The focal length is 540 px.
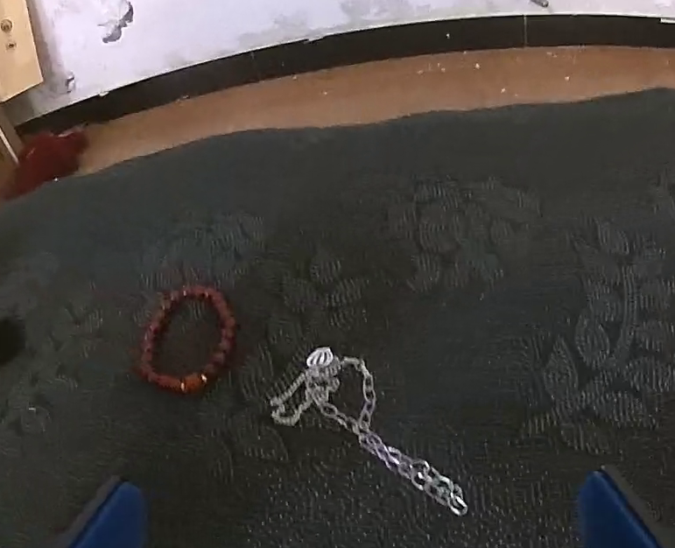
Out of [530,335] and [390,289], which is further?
[390,289]

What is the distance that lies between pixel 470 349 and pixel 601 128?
0.222 m

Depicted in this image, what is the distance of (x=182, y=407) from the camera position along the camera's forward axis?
0.254 meters

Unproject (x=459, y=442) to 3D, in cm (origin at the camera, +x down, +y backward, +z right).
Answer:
(7.0, -21.2, 5.1)

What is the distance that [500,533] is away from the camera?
0.595 feet

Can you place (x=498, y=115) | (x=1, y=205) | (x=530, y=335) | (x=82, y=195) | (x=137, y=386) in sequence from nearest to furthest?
(x=530, y=335), (x=137, y=386), (x=498, y=115), (x=82, y=195), (x=1, y=205)

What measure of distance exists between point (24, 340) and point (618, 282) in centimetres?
36.6

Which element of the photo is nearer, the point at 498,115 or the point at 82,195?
the point at 498,115

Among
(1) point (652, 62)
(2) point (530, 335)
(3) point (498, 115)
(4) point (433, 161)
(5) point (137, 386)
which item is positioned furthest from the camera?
(1) point (652, 62)

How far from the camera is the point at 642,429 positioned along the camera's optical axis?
0.641 feet

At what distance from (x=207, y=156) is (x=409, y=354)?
0.840 ft

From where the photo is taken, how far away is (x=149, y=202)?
390 millimetres

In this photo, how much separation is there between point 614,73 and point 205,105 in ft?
3.872

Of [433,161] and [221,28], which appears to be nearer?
[433,161]

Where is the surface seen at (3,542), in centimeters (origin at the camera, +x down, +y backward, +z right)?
(13.5, -21.6, -18.0)

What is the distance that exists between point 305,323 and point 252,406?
0.052 meters

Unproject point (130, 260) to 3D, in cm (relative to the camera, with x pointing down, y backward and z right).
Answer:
(-1.1, -34.5, -14.0)

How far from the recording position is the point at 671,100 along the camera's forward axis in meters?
0.368

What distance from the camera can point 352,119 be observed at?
4.238 feet

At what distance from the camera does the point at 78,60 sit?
1484 millimetres

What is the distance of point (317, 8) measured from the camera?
1391 mm

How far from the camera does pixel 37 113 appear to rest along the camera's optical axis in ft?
5.298

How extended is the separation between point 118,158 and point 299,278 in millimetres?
1340
